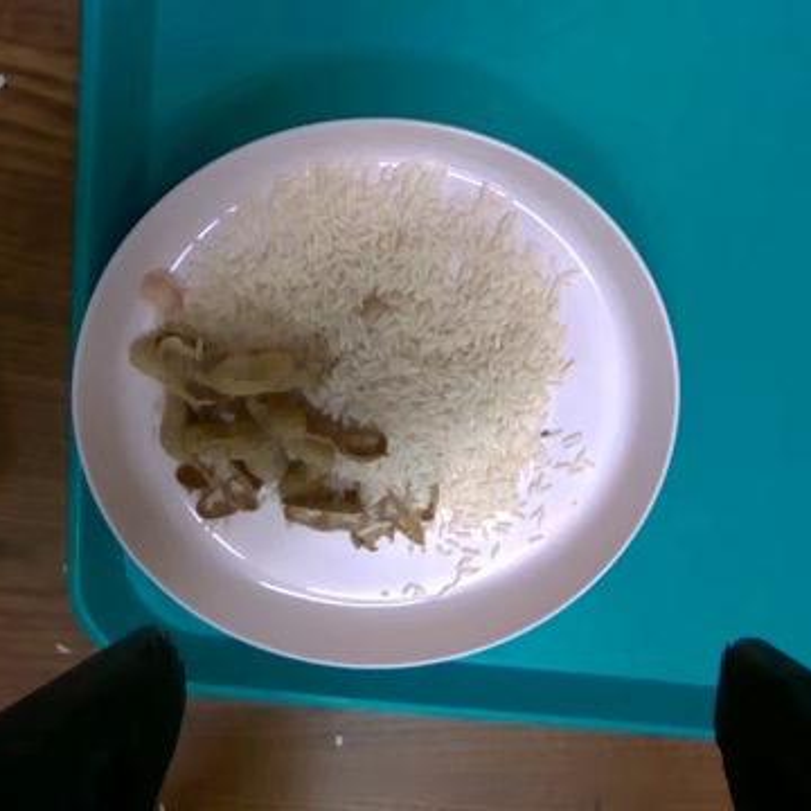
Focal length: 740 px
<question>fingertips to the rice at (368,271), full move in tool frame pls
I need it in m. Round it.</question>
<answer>left by 0.02 m, up by 0.01 m, forward by 0.14 m</answer>
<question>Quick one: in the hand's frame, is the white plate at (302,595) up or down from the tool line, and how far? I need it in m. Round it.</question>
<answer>down by 0.10 m</answer>
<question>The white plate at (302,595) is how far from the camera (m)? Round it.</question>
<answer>0.26 m</answer>
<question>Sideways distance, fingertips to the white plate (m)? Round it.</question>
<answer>left by 0.05 m</answer>
